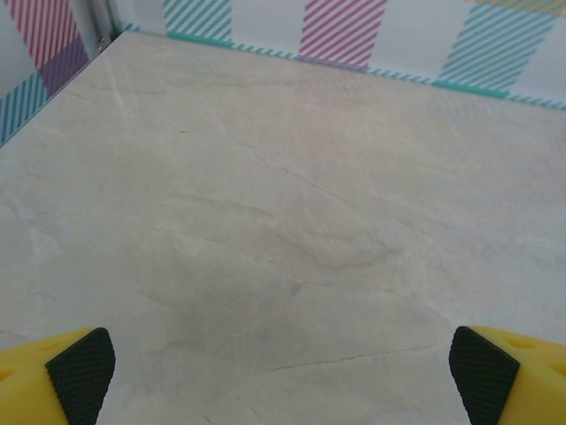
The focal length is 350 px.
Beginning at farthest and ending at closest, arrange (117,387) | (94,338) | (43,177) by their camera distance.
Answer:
1. (43,177)
2. (117,387)
3. (94,338)

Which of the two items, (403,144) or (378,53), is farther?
(378,53)

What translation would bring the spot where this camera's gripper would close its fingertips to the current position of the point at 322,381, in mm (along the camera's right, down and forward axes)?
(24, 59, 101)

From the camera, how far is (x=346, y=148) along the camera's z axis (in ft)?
1.036

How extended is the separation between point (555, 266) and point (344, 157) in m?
0.181

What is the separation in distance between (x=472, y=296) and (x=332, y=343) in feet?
0.345

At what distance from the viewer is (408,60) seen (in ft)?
1.338

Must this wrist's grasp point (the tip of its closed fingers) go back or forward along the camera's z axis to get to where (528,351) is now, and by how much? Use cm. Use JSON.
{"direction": "back", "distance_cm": 2.1}

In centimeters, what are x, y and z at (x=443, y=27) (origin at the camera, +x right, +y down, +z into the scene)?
(18.0, -20.2, 37.4)

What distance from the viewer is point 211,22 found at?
41.6cm

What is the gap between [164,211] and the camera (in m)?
0.255

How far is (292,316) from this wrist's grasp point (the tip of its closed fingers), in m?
0.126

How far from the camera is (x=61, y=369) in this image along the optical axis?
73mm

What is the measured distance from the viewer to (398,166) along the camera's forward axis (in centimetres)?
30.7

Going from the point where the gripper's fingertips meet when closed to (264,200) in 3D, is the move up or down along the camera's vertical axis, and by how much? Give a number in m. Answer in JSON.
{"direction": "up", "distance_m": 0.045}

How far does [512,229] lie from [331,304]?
167 millimetres

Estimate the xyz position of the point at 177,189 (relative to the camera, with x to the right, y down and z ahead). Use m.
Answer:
(-0.078, -0.019, 0.269)

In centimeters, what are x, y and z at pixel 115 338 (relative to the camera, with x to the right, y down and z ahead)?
(-9.3, 7.2, 19.8)

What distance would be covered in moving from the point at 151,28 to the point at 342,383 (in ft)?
1.489

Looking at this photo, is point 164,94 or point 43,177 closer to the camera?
point 43,177

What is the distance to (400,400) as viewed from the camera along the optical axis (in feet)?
0.625

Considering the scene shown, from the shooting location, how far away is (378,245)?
0.830 feet

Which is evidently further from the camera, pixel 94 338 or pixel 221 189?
pixel 221 189

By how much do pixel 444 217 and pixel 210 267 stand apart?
0.610 feet

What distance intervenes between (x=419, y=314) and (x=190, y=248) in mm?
158

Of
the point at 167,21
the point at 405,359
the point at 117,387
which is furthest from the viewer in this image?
the point at 167,21

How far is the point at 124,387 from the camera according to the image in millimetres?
183
